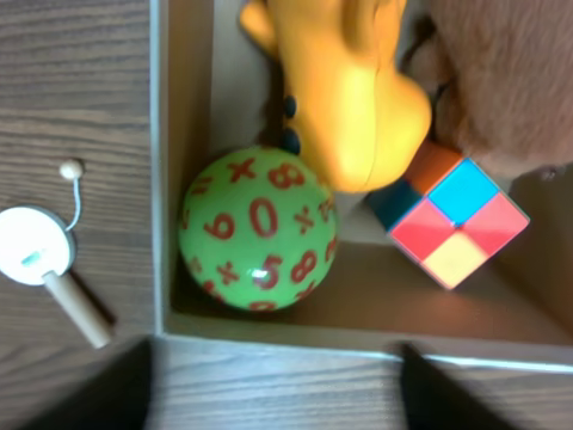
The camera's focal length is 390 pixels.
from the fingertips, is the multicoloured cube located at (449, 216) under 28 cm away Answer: yes
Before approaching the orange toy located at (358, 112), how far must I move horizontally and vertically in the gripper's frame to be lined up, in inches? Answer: 1.3 in right and 1.6 in up
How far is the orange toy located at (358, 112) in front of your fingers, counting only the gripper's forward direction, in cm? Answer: 8.8 cm
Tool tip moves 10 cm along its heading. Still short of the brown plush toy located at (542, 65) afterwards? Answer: no
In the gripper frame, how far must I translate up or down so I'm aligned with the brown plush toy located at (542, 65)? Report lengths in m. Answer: 0.061 m up
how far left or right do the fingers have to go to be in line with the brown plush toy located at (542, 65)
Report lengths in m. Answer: 0.090 m right
